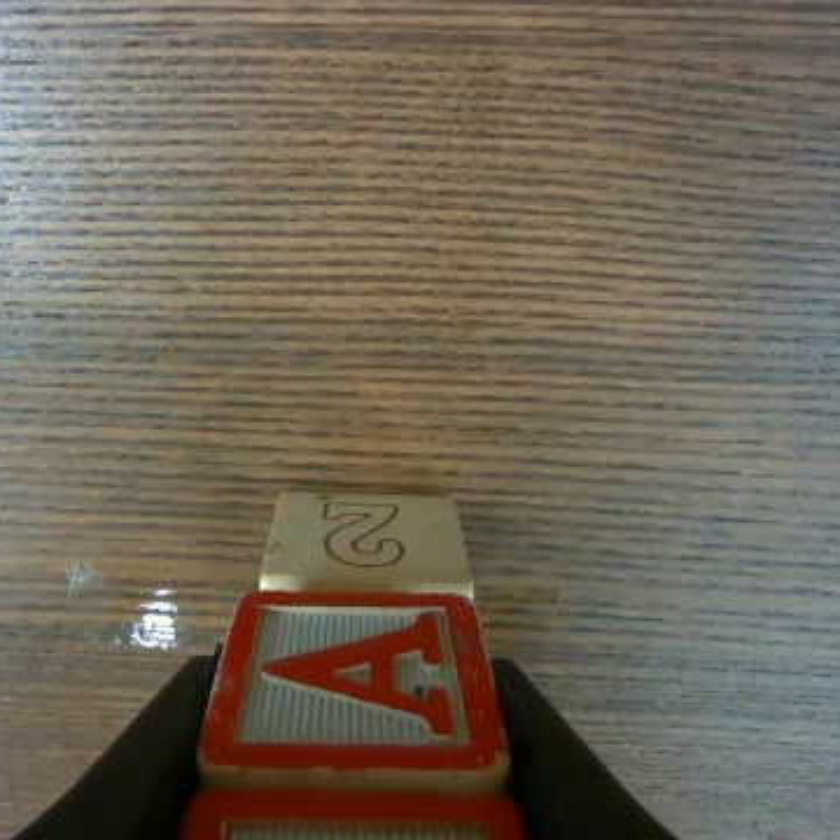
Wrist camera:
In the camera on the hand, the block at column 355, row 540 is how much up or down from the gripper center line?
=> 0.008 metres up
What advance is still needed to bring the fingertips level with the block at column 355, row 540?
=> 0.023 metres
